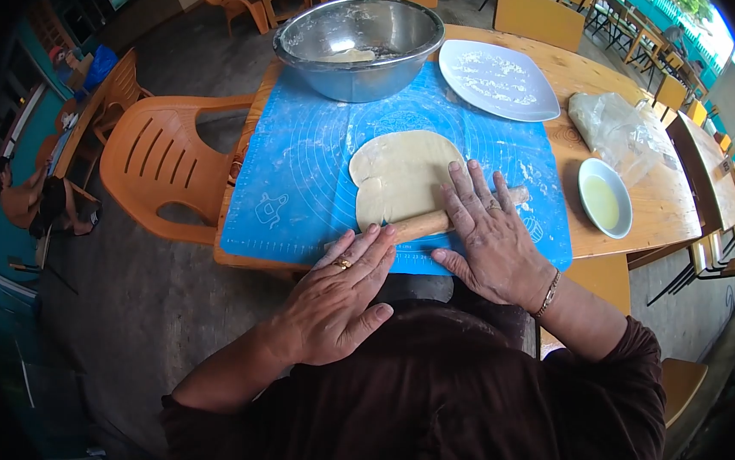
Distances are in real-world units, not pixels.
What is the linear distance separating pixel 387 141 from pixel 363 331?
259 millimetres

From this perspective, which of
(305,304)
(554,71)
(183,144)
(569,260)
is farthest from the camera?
(183,144)

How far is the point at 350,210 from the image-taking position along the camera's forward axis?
0.334m

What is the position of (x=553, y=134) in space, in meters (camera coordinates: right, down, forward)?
(0.325, -0.162, 0.353)

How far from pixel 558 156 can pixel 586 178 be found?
6.5cm

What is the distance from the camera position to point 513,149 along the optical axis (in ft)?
1.136

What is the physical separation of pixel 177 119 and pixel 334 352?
95.8 centimetres

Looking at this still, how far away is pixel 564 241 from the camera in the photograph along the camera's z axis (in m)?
0.296

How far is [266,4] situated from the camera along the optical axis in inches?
52.28

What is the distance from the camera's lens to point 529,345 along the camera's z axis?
1.677ft

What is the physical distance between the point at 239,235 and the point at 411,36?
414mm

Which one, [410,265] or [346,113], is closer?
[410,265]

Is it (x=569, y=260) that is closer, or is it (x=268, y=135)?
(x=569, y=260)

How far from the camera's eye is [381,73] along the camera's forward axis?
1.021 feet

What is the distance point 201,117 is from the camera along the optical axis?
1.282 metres

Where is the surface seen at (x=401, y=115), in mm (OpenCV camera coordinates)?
(52, -176, 380)

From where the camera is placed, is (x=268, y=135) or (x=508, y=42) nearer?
(x=268, y=135)

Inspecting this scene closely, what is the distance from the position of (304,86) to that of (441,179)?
0.975 feet

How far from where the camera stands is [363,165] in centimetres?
35.0

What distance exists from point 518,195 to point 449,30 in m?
0.446

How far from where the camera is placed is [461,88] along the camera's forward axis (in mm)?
378

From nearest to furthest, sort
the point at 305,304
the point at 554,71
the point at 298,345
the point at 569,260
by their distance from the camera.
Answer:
the point at 298,345, the point at 305,304, the point at 569,260, the point at 554,71

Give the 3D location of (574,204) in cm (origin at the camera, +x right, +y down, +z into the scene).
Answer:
(31.8, -3.5, 31.1)
